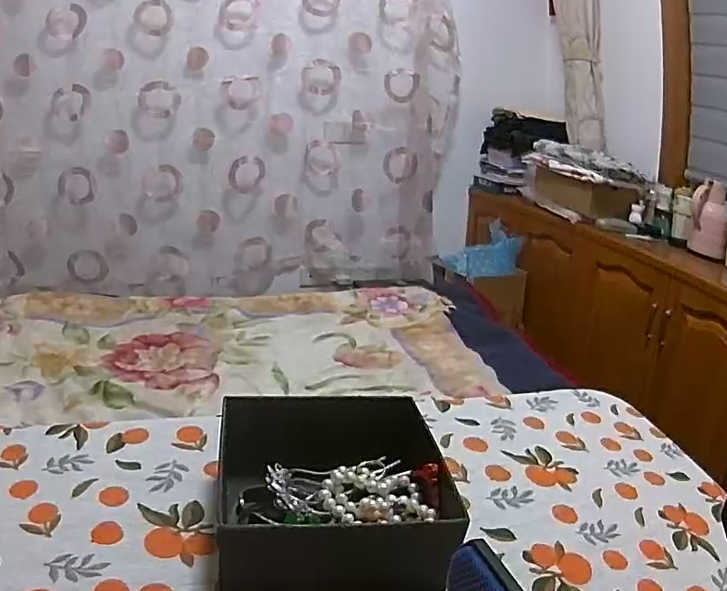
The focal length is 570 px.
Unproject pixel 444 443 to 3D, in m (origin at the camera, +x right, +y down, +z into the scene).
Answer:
(0.067, 0.114, 0.435)

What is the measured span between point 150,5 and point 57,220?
2.987 ft

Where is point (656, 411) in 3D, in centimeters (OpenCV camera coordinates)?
(88.7, 29.3, 148.9)

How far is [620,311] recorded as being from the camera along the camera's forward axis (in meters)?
1.65

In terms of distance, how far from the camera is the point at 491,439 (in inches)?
17.74

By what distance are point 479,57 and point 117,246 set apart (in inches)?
67.81

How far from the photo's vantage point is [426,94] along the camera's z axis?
223.8cm

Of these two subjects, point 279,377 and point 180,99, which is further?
point 180,99

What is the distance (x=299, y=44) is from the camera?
6.696ft

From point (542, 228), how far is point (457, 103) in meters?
0.68

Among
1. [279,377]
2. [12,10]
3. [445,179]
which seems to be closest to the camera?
[279,377]

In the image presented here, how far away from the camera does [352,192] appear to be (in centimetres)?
228.0

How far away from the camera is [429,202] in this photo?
236.8 cm

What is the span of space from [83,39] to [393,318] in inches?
58.83

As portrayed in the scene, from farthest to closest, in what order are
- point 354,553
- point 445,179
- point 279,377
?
1. point 445,179
2. point 279,377
3. point 354,553

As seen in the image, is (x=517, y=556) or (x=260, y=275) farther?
(x=260, y=275)

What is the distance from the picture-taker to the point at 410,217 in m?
2.38

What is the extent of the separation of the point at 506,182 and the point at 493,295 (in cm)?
53.6

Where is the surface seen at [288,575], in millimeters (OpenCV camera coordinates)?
(-34, 141, 259)

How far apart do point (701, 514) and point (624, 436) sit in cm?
11.4

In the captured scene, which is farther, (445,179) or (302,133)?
(445,179)

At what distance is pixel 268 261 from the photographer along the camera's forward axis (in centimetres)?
226.1

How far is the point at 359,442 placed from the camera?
0.38 m
